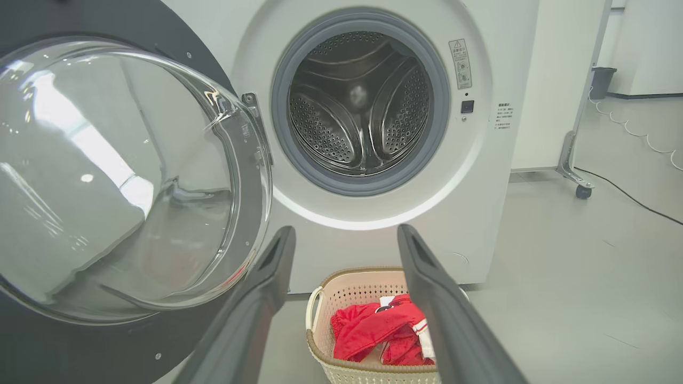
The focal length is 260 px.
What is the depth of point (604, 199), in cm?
101.1
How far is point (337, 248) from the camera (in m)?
0.64
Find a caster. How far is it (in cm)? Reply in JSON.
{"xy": [584, 191], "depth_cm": 99.4}
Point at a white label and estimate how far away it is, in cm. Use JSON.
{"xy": [459, 48], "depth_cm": 43.1}
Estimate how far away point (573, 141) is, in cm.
105.0
